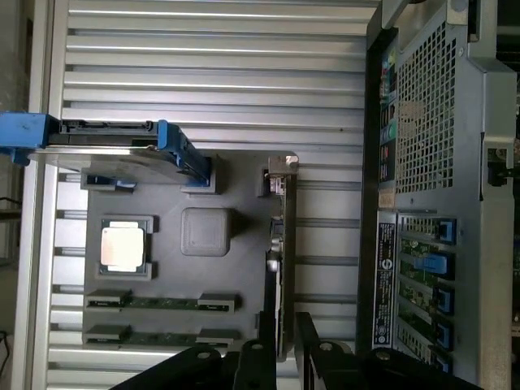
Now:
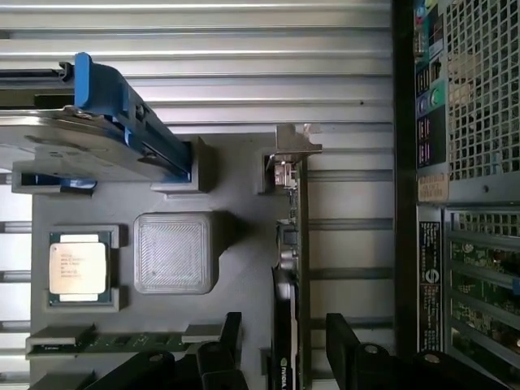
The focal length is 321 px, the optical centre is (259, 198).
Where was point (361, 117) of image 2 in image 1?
[341, 140]
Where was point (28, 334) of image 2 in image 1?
[81, 295]
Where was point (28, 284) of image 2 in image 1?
[82, 258]
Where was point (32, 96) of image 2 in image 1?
[131, 139]
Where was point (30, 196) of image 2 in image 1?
[86, 191]
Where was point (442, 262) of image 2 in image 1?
[395, 254]
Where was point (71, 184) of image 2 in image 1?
[117, 183]
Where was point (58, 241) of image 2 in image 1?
[108, 226]
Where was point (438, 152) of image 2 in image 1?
[392, 171]
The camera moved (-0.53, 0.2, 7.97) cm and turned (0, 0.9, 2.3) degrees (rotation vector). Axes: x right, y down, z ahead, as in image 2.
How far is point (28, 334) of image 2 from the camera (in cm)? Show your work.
Same point in image 1: (81, 295)
Lens distortion: small
Without the rotation = (81, 295) rotated by (0, -0.9, -2.3) degrees = (78, 303)
Shift in x = 78 - 28 = 50 px
Pixels from centre = 78 - 259 = -181 px
Depth = (focal length · move right - pixels from centre · move ahead) / shift = (321 · (-0.53) - (-181) · 7.97) / 50 = (-170.13 - (-1442.57)) / 50 = 1272.44 / 50 = 25.4 cm
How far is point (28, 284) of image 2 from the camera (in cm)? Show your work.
Same point in image 1: (82, 258)
Lens distortion: small
Without the rotation = (82, 258) rotated by (0, -0.9, -2.3) degrees = (78, 266)
Shift in x = 78 - 28 = 50 px
Pixels from centre = 78 - 259 = -181 px
Depth = (focal length · move right - pixels from centre · move ahead) / shift = (321 · (-0.53) - (-181) · 7.97) / 50 = (-170.13 - (-1442.57)) / 50 = 1272.44 / 50 = 25.4 cm
